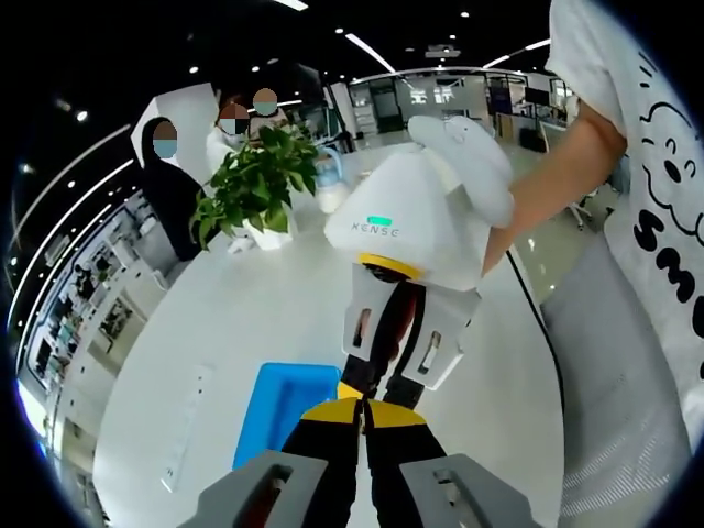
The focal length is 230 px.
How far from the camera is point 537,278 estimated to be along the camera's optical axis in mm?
1307

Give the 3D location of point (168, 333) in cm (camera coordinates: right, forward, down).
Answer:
(-59.8, 52.0, 16.1)

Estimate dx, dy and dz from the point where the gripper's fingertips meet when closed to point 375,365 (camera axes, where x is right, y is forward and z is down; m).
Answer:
(0.006, 0.047, 0.003)

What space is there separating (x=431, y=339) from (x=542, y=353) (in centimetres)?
26.0

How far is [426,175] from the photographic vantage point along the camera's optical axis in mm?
101

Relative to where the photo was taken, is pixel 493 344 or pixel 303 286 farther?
pixel 303 286

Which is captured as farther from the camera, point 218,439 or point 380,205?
point 218,439

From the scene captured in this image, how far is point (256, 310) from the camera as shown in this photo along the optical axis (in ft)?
1.595

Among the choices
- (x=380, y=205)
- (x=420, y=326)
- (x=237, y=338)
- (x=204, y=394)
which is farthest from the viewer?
(x=237, y=338)

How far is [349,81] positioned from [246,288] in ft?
16.403

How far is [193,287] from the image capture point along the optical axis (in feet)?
2.162

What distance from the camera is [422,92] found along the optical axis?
11.381ft

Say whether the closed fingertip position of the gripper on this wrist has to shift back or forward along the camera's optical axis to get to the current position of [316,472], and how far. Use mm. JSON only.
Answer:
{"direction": "back", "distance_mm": 70}

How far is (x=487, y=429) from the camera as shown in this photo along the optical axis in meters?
0.218

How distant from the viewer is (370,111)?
3821mm

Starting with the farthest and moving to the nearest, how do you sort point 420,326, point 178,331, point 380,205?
point 178,331 → point 420,326 → point 380,205

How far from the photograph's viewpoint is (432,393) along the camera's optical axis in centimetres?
27.8

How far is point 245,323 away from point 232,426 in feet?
0.758

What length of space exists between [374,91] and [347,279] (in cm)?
493.7

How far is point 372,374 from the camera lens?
161 millimetres

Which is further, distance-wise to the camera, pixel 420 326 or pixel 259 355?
pixel 259 355

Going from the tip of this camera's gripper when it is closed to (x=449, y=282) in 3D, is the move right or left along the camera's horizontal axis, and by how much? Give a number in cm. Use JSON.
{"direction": "right", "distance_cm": 4.0}

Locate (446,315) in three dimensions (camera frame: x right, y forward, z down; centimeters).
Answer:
(5.4, 14.3, 2.2)

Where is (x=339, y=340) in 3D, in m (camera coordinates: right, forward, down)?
(-0.039, 0.380, 0.099)

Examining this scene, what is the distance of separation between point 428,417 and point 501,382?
0.364 ft

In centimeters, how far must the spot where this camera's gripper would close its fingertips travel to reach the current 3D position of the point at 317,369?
20.1

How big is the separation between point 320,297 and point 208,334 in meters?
0.310
